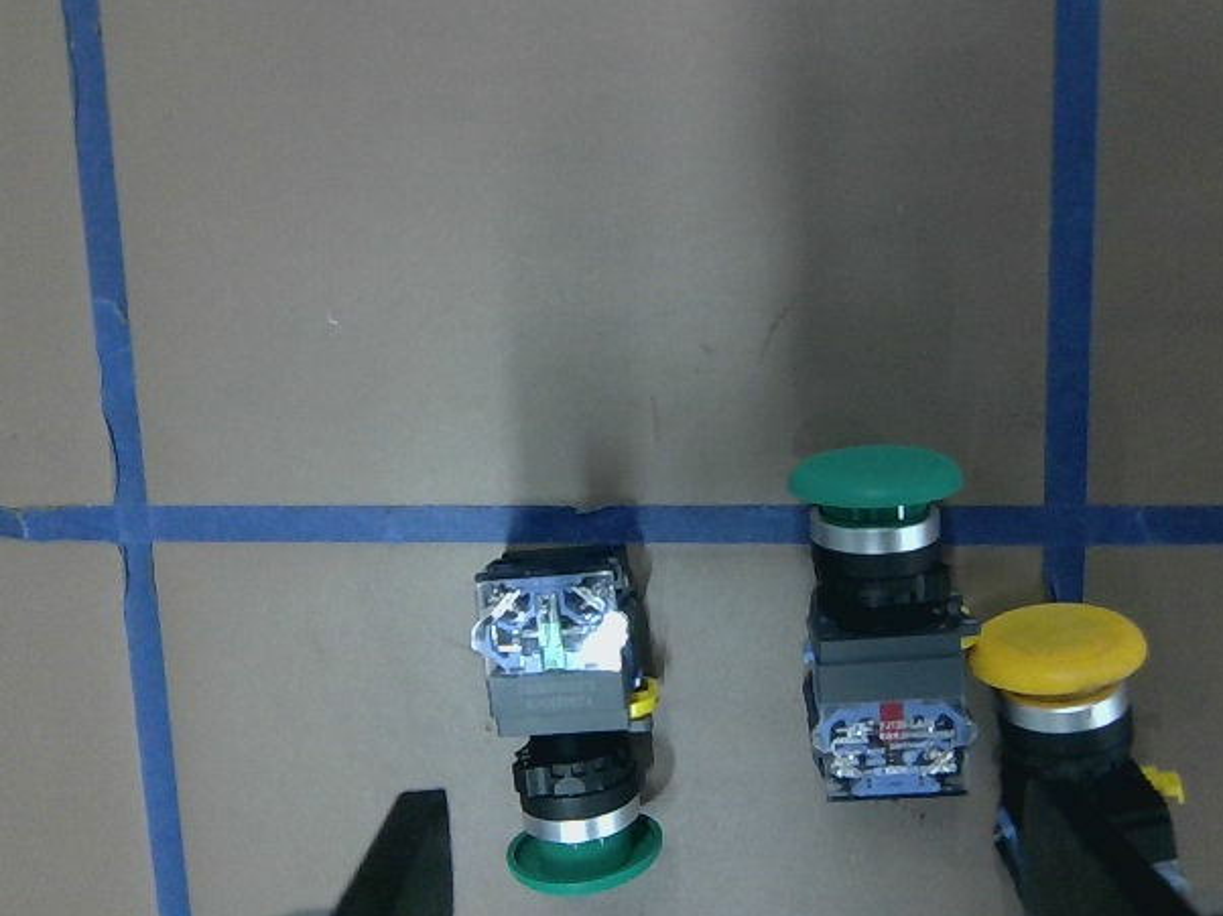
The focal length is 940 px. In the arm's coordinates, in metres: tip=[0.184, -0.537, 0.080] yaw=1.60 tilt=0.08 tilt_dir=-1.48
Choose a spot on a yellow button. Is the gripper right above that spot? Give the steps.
Yellow button: pixel (1041, 648)
Going straight down, the gripper lands at: (731, 650)
Offset right in the picture ≈ 0.070 m
Offset up in the picture ≈ 0.010 m
Picture right, in the arm's axes = (cos(yaw), sin(yaw)) = (cos(1.60), sin(1.60)) = (-0.029, 1.000)
Picture up, in the arm's axes = (-sin(yaw), cos(yaw)) = (-1.000, -0.029)
Move = offset right * picture right + offset up * picture up = 0.070 * (-0.029, 1.000) + 0.010 * (-1.000, -0.029) = (-0.012, 0.070) m
Goal = tip + move = (0.184, -0.537) + (-0.012, 0.070) = (0.172, -0.467) m
Distance to move = sqrt((-0.012)^2 + 0.070^2) = 0.071 m
Lined up (within 0.02 m)? 0.071 >= 0.02, so no
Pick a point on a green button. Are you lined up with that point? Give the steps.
Green button: pixel (868, 476)
Going straight down, the gripper lands at: (731, 650)
Offset right in the picture ≈ 0.030 m
Offset up in the picture ≈ 0.050 m
Picture right, in the arm's axes = (cos(yaw), sin(yaw)) = (cos(1.60), sin(1.60)) = (-0.029, 1.000)
Picture up, in the arm's axes = (-sin(yaw), cos(yaw)) = (-1.000, -0.029)
Move = offset right * picture right + offset up * picture up = 0.030 * (-0.029, 1.000) + 0.050 * (-1.000, -0.029) = (-0.051, 0.029) m
Goal = tip + move = (0.184, -0.537) + (-0.051, 0.029) = (0.133, -0.508) m
Distance to move = sqrt((-0.051)^2 + 0.029^2) = 0.059 m
Lined up (within 0.02 m)? 0.059 >= 0.02, so no
